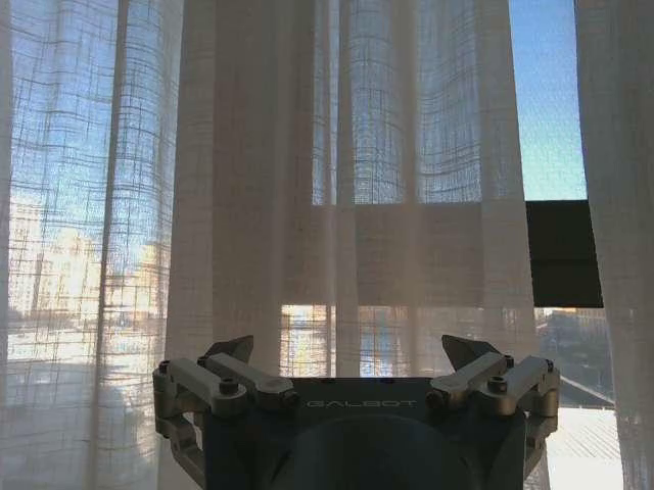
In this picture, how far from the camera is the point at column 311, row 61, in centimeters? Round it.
673 centimeters or so.

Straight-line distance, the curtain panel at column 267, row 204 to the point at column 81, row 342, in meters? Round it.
Around 3.80 meters, point to point.

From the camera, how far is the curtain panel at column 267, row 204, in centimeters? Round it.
About 673 centimeters.

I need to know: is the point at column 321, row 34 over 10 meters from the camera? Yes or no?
no

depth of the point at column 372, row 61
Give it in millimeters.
Estimated at 6436 millimeters.

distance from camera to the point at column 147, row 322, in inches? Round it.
The point at column 147, row 322 sits about 263 inches away.

